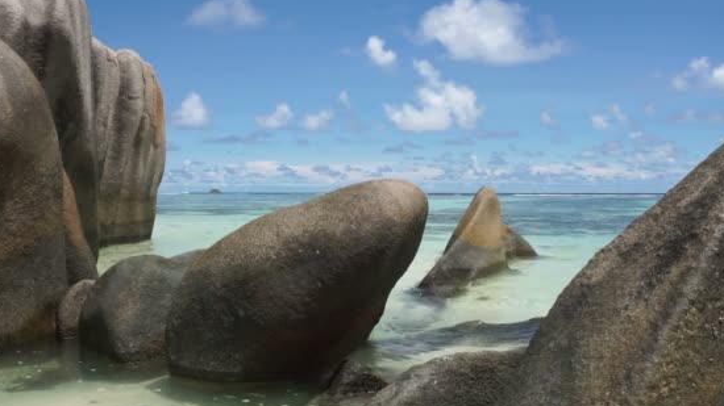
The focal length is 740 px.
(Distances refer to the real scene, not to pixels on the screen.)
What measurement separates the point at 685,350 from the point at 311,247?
241 centimetres

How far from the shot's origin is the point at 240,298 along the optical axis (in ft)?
14.1

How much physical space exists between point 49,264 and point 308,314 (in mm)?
2198

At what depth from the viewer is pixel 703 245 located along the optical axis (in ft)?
7.43

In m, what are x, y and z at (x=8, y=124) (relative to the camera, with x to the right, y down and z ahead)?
(-2.32, -0.52, 4.91)

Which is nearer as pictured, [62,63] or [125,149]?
[62,63]

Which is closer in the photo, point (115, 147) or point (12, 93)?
point (12, 93)

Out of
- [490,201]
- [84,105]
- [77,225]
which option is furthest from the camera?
[490,201]

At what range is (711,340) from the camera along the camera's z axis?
218cm

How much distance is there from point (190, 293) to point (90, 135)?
3.98 metres

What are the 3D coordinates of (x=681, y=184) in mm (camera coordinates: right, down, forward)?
(1083, -62, 2510)

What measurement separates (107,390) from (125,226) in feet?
33.0

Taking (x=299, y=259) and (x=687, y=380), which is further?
(x=299, y=259)

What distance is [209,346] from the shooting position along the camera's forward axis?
4401 mm

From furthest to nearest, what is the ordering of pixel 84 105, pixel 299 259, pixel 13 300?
pixel 84 105 > pixel 13 300 > pixel 299 259

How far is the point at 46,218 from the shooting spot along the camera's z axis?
5299 millimetres

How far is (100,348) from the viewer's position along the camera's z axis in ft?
16.4

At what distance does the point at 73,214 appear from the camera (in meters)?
6.29

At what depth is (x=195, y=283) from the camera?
4.43 m

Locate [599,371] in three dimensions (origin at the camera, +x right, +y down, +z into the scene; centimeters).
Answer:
(70, 50, 219)

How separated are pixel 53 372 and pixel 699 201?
12.9ft

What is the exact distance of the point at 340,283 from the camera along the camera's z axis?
14.2 feet

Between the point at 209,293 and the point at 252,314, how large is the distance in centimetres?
29
